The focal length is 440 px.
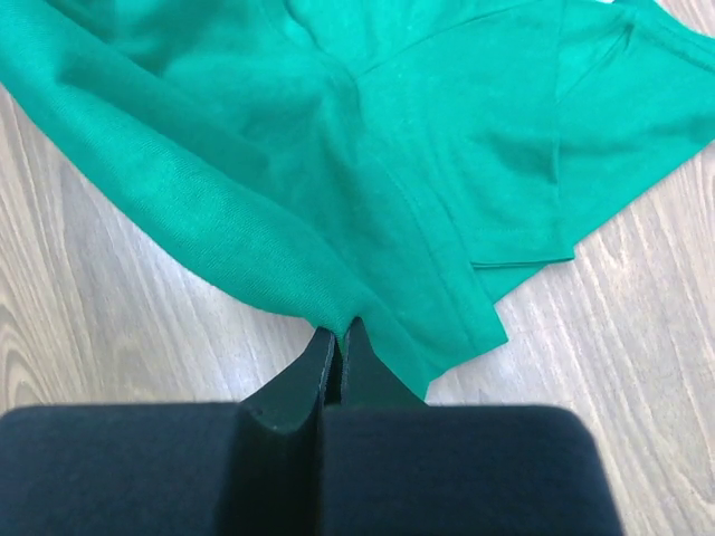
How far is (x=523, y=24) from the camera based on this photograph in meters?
0.270

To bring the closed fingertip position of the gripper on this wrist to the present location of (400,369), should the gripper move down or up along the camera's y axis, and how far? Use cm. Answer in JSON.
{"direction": "down", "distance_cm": 2.8}

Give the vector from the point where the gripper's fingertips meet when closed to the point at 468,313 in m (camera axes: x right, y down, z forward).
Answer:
(0.068, 0.005, 0.107)

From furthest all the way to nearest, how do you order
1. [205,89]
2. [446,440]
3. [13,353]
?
[13,353], [205,89], [446,440]

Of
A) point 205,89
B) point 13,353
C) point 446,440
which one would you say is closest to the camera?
point 446,440

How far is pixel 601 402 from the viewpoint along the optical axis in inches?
10.38

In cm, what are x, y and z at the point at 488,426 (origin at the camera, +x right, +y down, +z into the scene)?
(1.0, 1.2, 3.3)

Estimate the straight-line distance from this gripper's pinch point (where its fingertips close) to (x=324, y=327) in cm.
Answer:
1.5

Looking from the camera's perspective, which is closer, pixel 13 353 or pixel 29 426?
pixel 29 426

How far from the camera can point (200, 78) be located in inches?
10.03

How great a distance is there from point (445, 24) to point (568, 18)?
7.7 cm

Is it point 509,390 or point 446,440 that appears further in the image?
point 509,390

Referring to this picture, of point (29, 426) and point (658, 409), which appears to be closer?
point (29, 426)

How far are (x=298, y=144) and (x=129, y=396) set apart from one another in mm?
187

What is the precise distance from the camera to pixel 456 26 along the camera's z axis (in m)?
0.269

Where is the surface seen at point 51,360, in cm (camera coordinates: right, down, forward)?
(-19.3, 5.6, 27.4)

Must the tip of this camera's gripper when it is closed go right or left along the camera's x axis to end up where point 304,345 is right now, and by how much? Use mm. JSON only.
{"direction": "left", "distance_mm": 29}

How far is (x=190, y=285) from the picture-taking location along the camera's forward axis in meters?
0.274

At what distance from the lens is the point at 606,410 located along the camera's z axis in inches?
10.37

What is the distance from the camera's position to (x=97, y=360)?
27.3cm

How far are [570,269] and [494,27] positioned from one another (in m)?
0.156

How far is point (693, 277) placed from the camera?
266mm

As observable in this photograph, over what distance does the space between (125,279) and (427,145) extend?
8.06 inches

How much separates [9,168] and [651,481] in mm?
444

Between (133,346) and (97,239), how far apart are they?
0.235 ft

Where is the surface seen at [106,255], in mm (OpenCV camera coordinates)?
(-160, -10, 276)

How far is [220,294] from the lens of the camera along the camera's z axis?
273 mm
